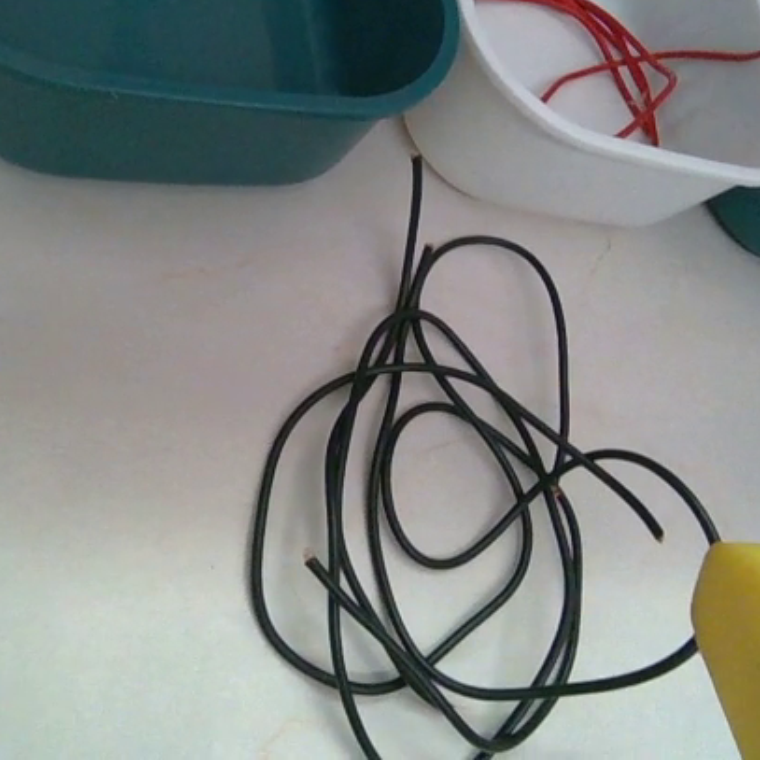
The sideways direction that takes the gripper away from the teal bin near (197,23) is right.
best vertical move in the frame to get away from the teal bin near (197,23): down
